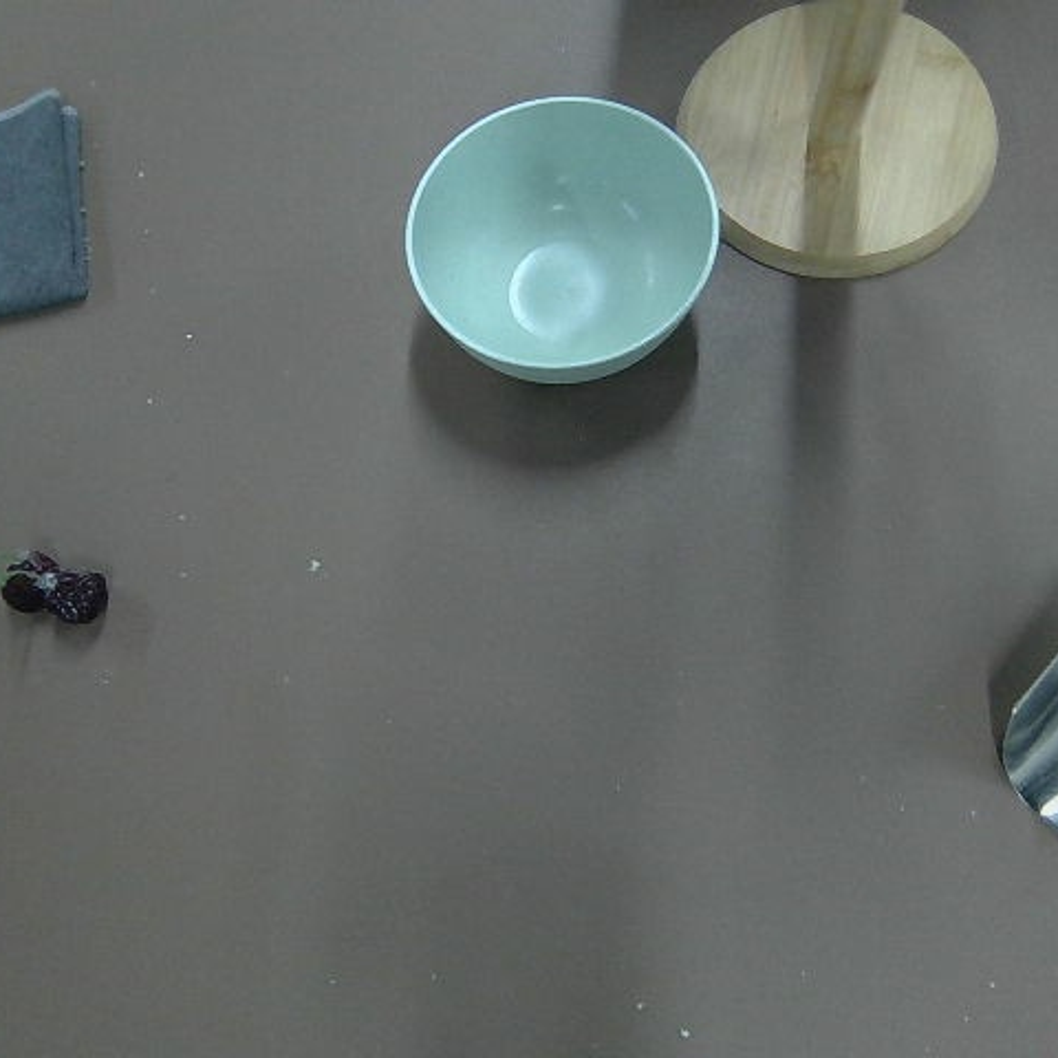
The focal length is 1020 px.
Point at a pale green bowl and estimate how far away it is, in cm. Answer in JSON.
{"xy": [560, 221], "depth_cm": 48.5}
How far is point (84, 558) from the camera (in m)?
0.478
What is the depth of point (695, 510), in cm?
45.4
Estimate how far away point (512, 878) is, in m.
0.417
